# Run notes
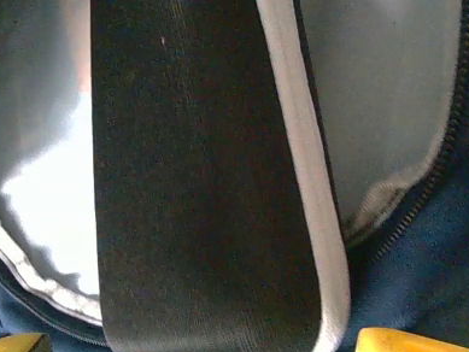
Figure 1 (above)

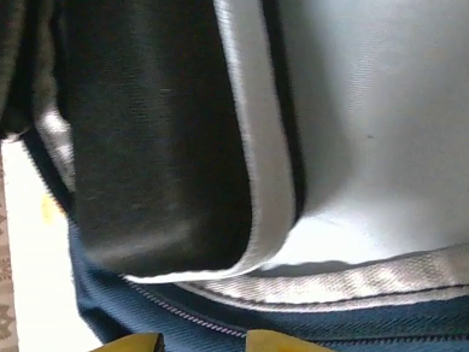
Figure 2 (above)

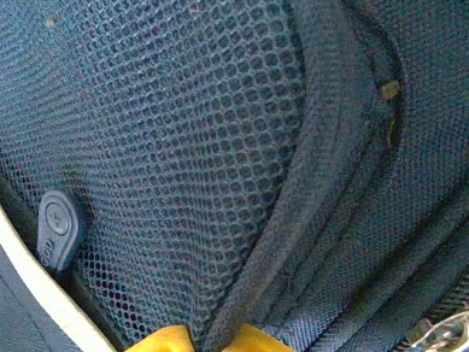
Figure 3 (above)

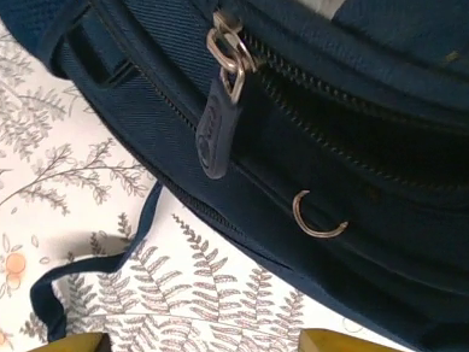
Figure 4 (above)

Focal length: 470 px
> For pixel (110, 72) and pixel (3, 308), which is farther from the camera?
pixel (3, 308)
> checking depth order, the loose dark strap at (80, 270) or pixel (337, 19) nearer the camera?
pixel (337, 19)
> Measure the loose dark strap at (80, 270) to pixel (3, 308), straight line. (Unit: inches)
2.5 inches
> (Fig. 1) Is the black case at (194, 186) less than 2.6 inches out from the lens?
no
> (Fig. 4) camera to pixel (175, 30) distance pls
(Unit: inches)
4.9 inches
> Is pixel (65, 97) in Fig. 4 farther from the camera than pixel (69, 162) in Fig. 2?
yes
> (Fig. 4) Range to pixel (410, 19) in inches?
3.0 inches
